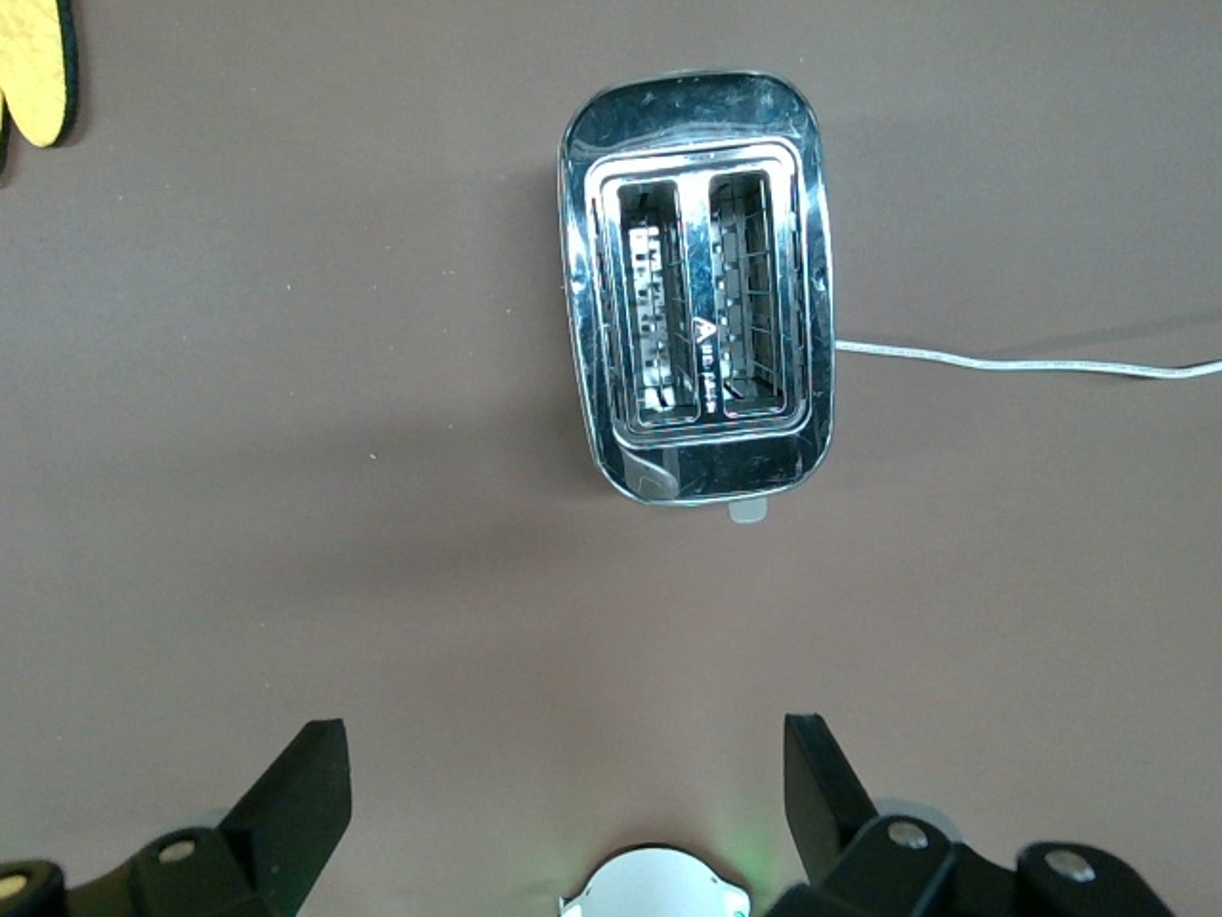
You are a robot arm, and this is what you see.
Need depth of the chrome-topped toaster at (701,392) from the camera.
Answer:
Looks like 44.3 centimetres.
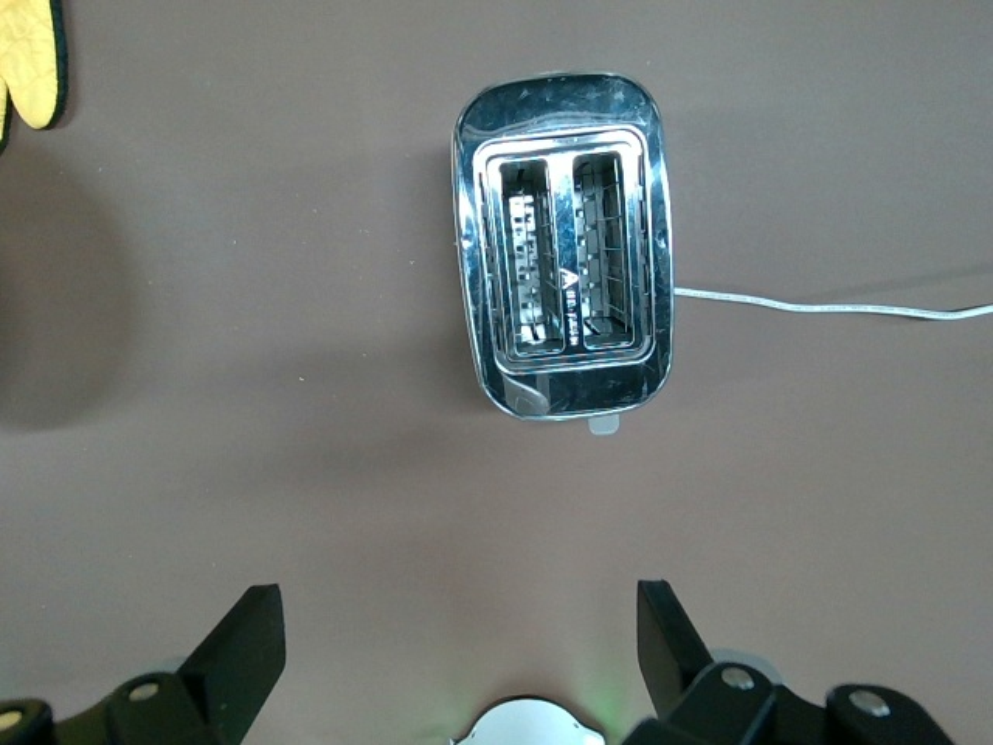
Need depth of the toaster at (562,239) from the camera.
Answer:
Looks like 43.3 centimetres.
